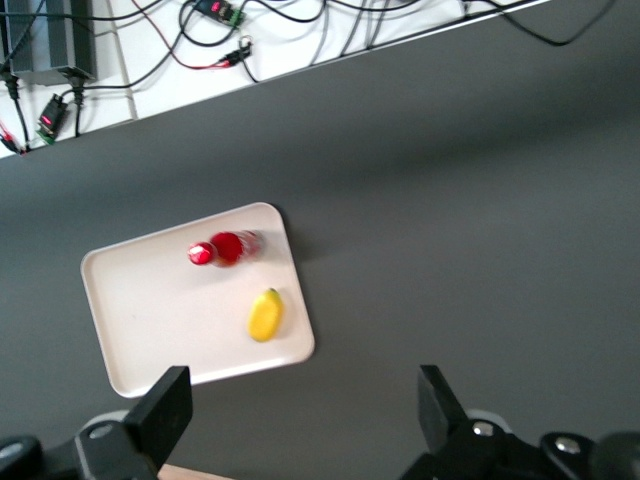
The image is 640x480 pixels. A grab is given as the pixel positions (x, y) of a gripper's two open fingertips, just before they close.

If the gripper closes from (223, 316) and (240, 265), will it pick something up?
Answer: No

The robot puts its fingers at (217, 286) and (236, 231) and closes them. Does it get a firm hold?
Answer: No

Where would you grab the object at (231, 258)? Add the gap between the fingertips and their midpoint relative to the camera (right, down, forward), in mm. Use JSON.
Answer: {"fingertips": [[203, 275], [217, 228]], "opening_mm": 62, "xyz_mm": [-141, 14, 477]}

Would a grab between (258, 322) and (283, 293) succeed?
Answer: No

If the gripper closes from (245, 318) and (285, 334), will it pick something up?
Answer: Yes

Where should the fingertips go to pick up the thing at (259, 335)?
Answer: [[250, 307], [288, 321]]

